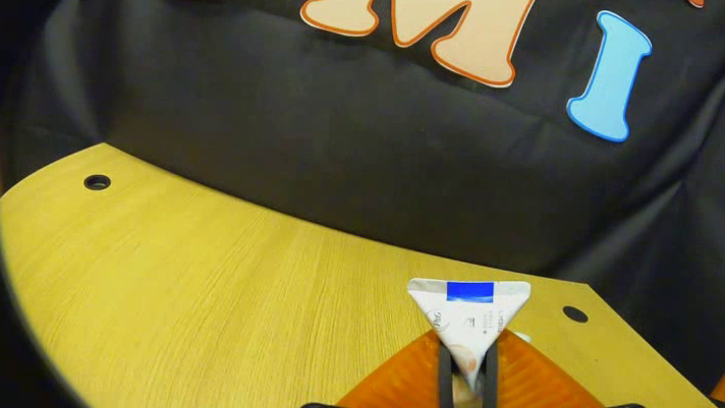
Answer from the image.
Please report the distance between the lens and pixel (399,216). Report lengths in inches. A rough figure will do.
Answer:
about 22 in
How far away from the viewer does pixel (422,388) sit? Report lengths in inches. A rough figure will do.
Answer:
about 4 in
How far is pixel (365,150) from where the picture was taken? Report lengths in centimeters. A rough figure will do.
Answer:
about 50 cm
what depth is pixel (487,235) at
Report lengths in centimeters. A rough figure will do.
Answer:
about 56 cm
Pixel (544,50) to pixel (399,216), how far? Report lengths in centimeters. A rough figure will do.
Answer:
about 41 cm
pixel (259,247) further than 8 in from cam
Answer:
yes
